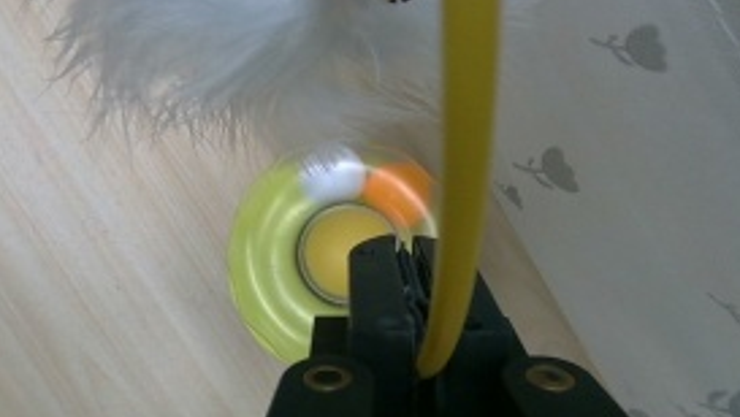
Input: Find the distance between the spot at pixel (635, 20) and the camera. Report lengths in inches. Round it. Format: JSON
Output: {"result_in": 6}
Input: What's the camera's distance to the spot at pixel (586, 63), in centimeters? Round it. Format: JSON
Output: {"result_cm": 17}
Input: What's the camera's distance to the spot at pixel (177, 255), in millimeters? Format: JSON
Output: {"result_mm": 276}
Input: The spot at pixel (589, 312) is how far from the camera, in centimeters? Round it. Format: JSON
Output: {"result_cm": 26}
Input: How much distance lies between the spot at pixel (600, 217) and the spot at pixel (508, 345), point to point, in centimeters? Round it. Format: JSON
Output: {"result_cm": 14}
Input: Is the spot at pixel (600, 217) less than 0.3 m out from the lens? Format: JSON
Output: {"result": true}
